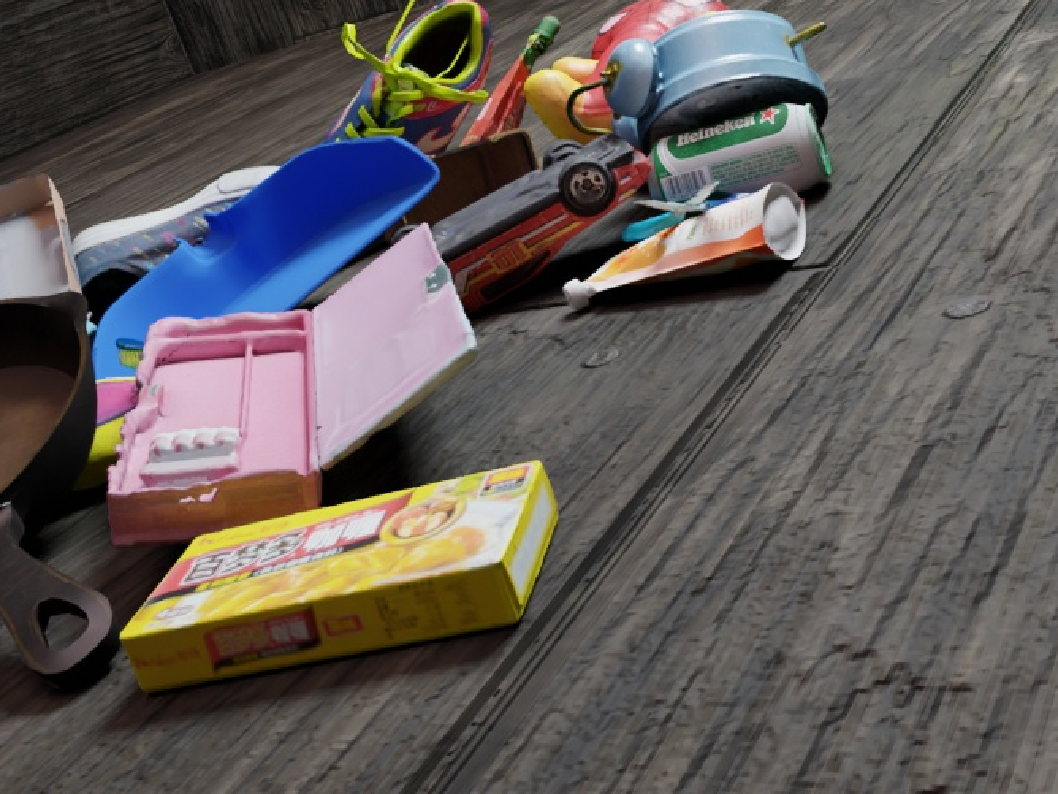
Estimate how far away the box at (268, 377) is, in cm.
70.7
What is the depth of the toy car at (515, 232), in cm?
85.8
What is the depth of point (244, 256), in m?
0.952
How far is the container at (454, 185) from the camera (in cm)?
100.4
